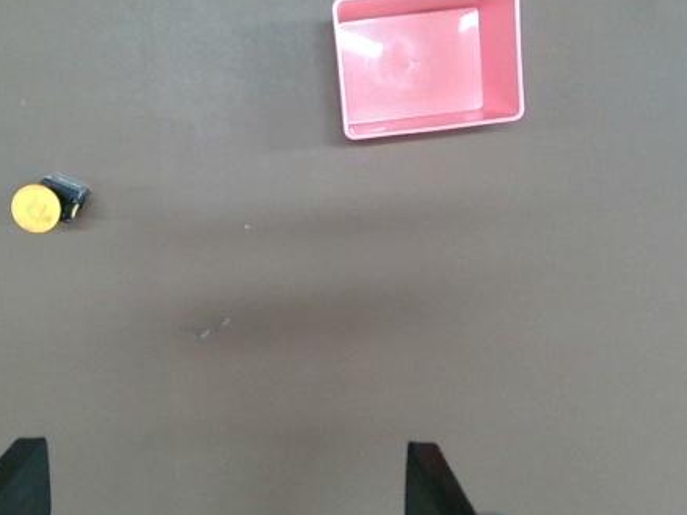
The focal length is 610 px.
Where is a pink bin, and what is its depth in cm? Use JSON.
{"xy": [428, 54], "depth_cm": 53.9}
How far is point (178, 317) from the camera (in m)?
0.58
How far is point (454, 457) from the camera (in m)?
0.62
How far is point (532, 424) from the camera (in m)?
0.61
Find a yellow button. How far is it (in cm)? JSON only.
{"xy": [35, 203], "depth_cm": 48.1}
